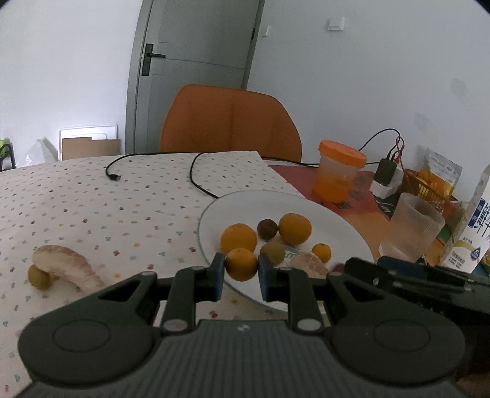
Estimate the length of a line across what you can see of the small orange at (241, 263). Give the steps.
Real size ~ 2.1 cm
Edge pixels: (241, 248), (241, 281)
Size in the image = 281 - 248 = 33 px
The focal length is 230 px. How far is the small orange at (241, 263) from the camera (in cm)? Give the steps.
Depth = focal length * real size / size in the image = 230 * 2.1 / 33 = 14.6 cm
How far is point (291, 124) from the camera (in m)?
0.756
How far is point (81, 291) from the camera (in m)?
0.167
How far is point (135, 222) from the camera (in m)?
0.271
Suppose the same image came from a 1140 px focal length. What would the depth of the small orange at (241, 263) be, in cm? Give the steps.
Depth = focal length * real size / size in the image = 1140 * 2.1 / 33 = 72.5 cm
